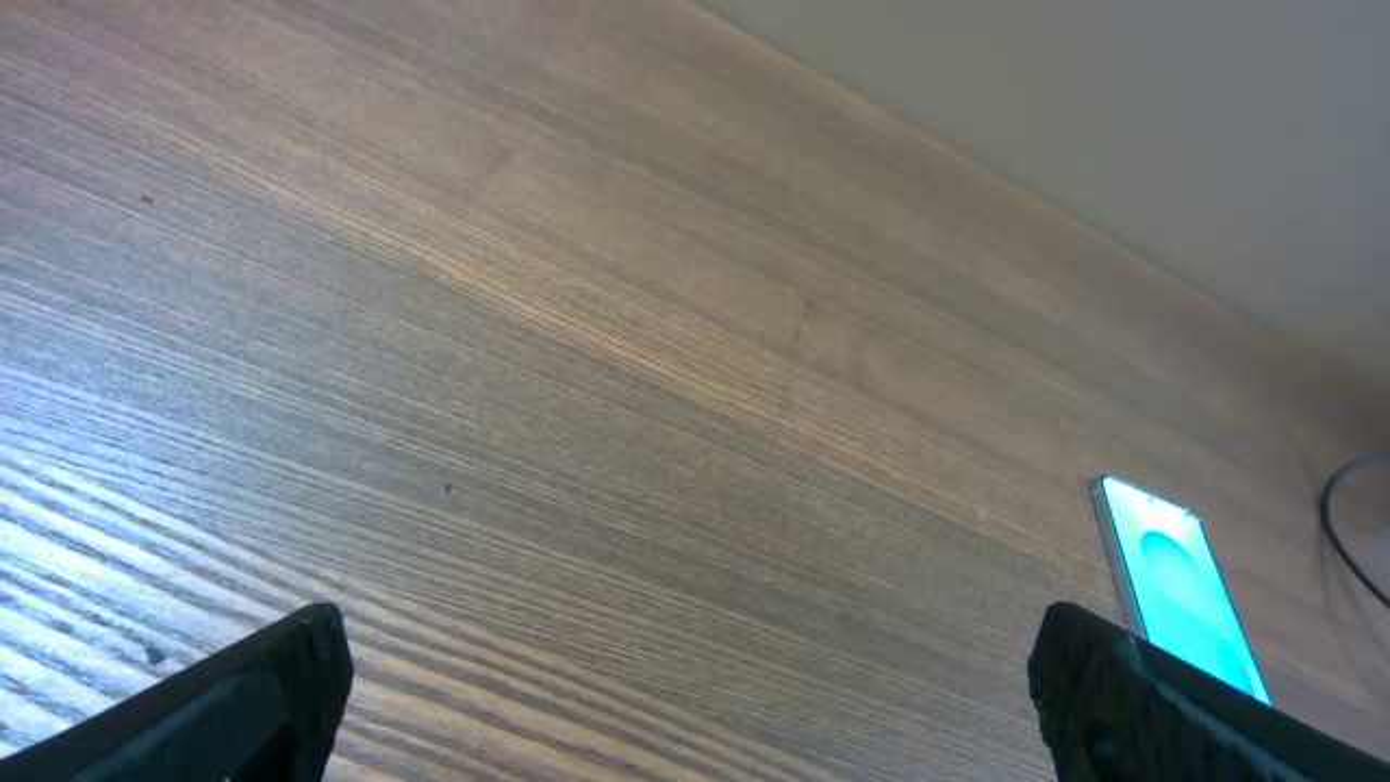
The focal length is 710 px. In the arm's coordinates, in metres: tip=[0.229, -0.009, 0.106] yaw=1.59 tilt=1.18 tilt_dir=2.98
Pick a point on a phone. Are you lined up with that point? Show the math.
Phone: pixel (1176, 598)
Where the gripper would land if it went straight down: below the picture
Gap right in the picture ≈ 0.306 m
Gap up in the picture ≈ 0.104 m
Picture right, in the arm's axes = (cos(yaw), sin(yaw)) = (cos(1.59), sin(1.59)) = (-0.019, 1.000)
Picture up, in the arm's axes = (-sin(yaw), cos(yaw)) = (-1.000, -0.019)
Move = gap right × picture right + gap up × picture up = 0.306 × (-0.019, 1.000) + 0.104 × (-1.000, -0.019) = (-0.110, 0.304) m
Target = tip + move = (0.229, -0.009) + (-0.110, 0.304) = (0.119, 0.295) m
Distance to move = √((-0.110)² + 0.304²) = 0.323 m
Lined up (within 0.02 m)? 0.323 ≥ 0.02, so no
